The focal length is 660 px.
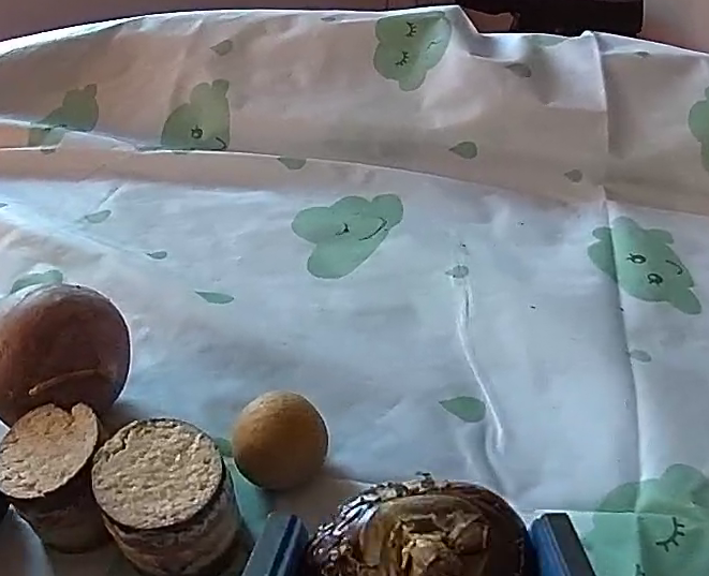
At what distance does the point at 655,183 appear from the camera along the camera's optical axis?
0.294m

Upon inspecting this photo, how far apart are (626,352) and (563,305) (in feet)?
0.104

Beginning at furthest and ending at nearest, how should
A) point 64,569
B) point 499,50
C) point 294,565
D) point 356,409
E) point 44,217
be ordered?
point 499,50 → point 44,217 → point 356,409 → point 64,569 → point 294,565

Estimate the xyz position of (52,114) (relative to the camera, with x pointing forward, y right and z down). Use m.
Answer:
(0.379, -0.193, -0.114)

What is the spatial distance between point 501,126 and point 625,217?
0.076 m

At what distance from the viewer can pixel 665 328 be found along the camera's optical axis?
0.217 meters

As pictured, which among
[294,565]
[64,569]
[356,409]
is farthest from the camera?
[356,409]

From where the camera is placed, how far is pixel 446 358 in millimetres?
210

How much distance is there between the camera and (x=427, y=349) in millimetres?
215

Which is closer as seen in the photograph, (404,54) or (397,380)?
(397,380)

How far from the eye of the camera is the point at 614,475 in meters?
0.165

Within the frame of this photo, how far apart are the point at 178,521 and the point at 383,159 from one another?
0.752 ft

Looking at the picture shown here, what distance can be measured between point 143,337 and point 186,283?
3.4 centimetres

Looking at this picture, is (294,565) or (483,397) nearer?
(294,565)

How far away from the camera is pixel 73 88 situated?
1.258 feet

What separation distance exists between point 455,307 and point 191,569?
0.430 ft

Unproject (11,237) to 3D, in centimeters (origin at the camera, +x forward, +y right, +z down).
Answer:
(28.3, -16.3, -2.7)

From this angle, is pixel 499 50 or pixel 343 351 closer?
pixel 343 351

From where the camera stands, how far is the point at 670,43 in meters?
2.038

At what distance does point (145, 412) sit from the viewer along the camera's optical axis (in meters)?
0.196

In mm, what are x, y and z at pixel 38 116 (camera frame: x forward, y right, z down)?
(381, -204, -114)

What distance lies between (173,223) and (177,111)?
0.103 m

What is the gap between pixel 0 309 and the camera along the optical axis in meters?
0.176
